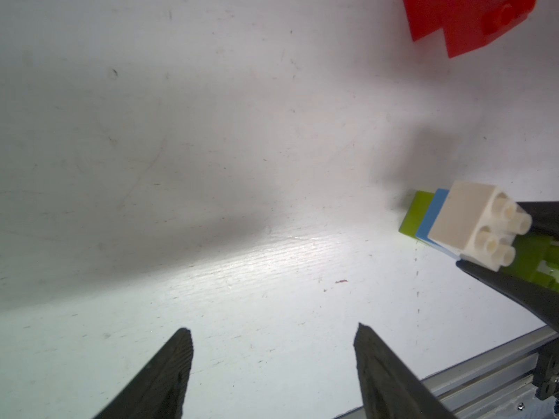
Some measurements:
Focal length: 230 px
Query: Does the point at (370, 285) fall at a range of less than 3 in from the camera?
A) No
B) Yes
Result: A
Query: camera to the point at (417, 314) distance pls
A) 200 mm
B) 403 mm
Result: A
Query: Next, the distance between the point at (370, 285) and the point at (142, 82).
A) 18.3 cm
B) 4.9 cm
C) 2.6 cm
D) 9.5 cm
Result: A
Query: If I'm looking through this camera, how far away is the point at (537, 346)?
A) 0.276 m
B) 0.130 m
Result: A
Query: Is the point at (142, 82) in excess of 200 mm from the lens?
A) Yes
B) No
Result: B
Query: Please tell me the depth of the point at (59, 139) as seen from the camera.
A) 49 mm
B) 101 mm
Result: B
